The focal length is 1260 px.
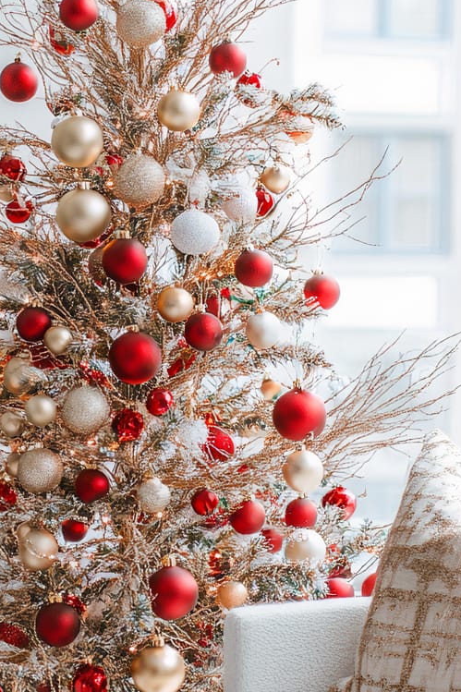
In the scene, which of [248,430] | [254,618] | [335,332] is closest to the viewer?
[254,618]

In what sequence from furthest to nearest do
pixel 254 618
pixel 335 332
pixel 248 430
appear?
1. pixel 335 332
2. pixel 248 430
3. pixel 254 618

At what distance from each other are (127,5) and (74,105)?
216mm

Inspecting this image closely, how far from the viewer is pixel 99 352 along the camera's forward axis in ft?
7.50

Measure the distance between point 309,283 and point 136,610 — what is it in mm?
700

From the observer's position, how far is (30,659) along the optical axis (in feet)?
7.69

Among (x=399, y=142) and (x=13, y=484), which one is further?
(x=399, y=142)

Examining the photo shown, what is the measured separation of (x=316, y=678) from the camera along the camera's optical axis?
2.07 meters

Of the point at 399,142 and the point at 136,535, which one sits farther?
the point at 399,142

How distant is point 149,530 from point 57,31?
948mm

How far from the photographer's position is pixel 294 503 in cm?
240

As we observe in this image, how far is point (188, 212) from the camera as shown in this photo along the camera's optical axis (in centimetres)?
219

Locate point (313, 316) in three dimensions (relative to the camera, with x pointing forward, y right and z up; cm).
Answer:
(246, 16, 6)

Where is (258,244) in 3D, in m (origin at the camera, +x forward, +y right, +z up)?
(2.40, 0.05, 0.19)

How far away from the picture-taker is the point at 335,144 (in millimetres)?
3268

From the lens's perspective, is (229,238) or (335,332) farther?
(335,332)

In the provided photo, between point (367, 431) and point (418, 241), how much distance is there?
90cm

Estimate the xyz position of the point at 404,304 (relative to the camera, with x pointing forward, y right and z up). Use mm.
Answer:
(3305, 450, 109)

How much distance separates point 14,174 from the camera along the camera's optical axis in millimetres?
2371

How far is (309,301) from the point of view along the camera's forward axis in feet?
8.00

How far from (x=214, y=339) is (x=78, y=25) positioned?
0.61 metres

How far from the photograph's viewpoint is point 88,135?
85.6 inches

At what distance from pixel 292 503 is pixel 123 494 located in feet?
1.08
